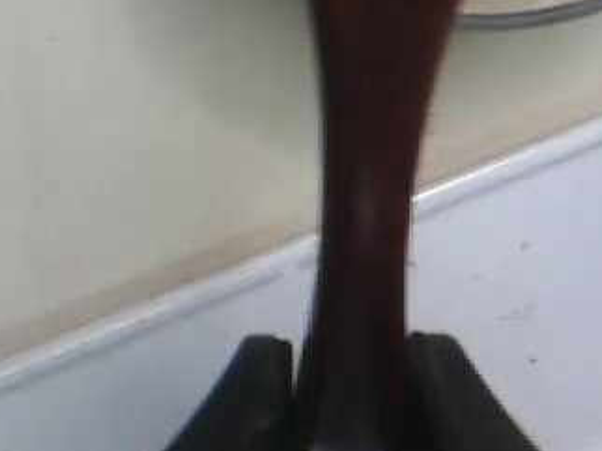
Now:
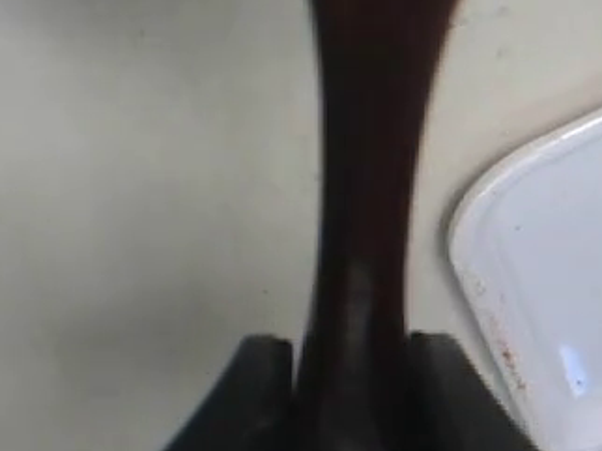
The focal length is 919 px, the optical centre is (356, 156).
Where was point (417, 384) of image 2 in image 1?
on the gripper
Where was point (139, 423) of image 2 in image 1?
out of view
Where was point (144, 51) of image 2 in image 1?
out of view
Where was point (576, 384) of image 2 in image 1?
out of view
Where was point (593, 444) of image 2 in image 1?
out of view
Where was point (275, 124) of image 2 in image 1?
out of view
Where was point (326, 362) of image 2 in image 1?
on the gripper
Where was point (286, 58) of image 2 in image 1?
out of view
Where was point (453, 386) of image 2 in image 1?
on the gripper
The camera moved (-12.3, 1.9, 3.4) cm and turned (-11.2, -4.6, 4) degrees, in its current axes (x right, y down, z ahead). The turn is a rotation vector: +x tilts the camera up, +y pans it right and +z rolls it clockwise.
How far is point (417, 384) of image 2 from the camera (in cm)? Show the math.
In image 1: it moves with the camera, so can't triangulate
Depth ≈ 10.2 cm
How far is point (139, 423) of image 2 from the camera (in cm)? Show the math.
In image 1: out of view, so can't triangulate
Depth ≈ 26.9 cm
